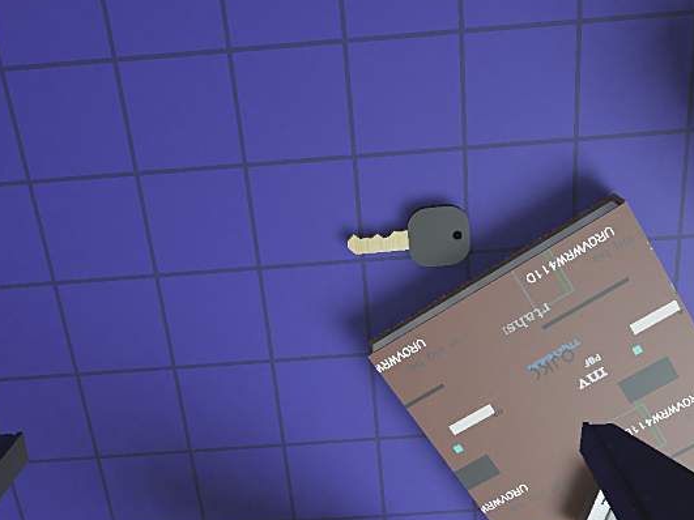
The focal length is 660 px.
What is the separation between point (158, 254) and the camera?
0.912ft

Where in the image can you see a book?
(561, 370)

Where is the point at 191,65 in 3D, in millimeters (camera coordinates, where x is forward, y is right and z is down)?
(253, -59, -74)

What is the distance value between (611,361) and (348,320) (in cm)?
11.2

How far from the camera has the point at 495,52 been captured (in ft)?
0.814

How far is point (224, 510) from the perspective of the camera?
320 millimetres

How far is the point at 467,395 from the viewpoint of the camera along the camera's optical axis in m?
0.281

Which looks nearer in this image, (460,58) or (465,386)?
(460,58)

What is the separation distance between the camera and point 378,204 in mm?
268

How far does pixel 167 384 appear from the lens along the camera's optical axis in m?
0.298

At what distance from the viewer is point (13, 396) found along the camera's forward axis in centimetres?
30.2

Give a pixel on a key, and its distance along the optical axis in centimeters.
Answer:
(424, 237), 26.9 centimeters

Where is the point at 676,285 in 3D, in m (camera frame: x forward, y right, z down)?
(0.277, 0.140, 0.011)

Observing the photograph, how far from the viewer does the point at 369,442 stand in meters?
0.306

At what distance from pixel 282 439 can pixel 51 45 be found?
0.192 m

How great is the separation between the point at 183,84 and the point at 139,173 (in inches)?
1.59

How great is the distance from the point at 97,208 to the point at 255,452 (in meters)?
0.132
